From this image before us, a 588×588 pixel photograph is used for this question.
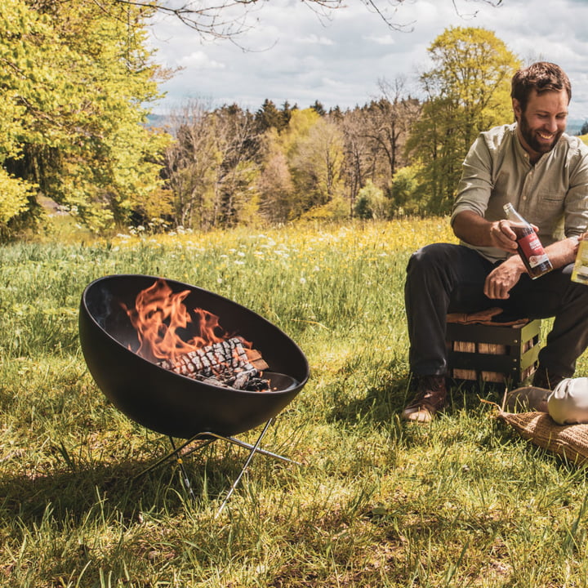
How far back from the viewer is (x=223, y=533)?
5.58 ft

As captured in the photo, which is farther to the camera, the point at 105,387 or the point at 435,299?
the point at 435,299

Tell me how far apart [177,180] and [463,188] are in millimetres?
26757

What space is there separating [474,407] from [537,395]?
0.30m

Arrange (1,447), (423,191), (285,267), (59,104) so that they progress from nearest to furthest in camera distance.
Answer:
1. (1,447)
2. (285,267)
3. (59,104)
4. (423,191)

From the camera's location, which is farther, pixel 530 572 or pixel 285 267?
pixel 285 267

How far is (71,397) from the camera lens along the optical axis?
8.91ft

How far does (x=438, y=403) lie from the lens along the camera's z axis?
8.71ft

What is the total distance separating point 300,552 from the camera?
1650mm

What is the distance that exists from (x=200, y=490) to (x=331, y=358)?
1.56 m

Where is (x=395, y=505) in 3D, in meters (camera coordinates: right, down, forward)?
(0.34, 0.72, 1.89)

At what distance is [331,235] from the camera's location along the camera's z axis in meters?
9.13

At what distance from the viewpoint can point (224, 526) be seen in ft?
5.72

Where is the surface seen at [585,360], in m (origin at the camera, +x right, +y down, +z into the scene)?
(1.75, 0.40, 3.36)

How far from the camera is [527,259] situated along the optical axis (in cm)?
247

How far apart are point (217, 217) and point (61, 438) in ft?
97.7

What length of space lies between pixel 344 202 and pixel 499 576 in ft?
133

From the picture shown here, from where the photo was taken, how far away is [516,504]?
1864mm

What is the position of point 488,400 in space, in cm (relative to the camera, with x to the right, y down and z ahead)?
(96, 53, 276)

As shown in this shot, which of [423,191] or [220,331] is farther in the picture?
[423,191]

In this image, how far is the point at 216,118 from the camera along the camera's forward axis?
30.2 metres

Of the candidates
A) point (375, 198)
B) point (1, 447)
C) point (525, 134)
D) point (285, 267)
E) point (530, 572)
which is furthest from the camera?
point (375, 198)

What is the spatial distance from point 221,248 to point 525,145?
4.69m
